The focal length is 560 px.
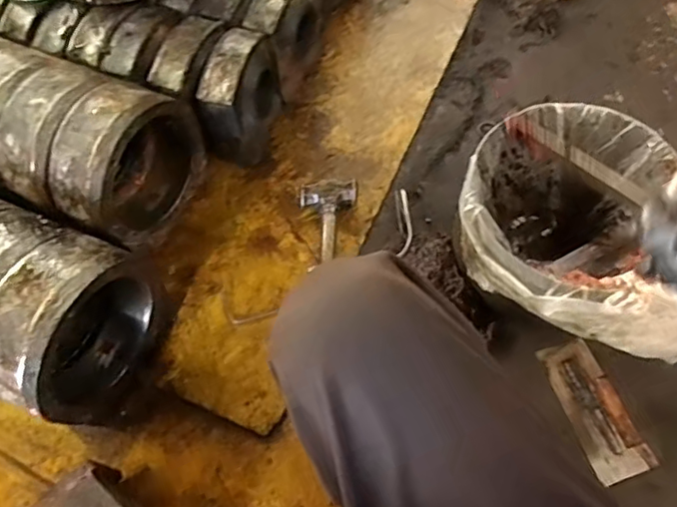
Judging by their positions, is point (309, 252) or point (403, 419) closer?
point (403, 419)

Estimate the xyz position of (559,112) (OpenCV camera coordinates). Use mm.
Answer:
(308, -197, 784)

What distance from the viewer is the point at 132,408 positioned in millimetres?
803

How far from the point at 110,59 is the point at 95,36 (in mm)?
49

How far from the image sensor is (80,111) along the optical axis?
2.425 feet

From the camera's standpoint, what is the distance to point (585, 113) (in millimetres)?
779

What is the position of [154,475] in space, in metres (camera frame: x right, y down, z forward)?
(-0.250, 0.302, 0.766)

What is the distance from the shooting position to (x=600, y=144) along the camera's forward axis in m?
0.790

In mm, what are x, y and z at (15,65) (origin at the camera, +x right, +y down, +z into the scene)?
(-449, -262, 784)

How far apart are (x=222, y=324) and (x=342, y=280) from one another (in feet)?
1.738

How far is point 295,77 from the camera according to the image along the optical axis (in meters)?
1.010

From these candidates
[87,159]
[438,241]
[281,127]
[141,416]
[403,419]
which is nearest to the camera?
[403,419]

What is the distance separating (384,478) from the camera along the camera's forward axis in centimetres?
34.6

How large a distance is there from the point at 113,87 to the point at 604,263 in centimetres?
73.1

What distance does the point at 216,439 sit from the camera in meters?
0.789

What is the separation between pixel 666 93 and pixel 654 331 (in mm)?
618

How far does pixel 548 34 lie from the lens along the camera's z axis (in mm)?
1112

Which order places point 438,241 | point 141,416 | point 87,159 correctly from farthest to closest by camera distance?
point 438,241 > point 141,416 > point 87,159

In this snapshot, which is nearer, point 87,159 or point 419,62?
point 87,159

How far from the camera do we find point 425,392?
34.5 cm

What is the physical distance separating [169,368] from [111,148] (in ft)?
1.060

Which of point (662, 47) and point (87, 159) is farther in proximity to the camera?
point (662, 47)

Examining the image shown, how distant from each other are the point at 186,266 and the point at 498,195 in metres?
0.505
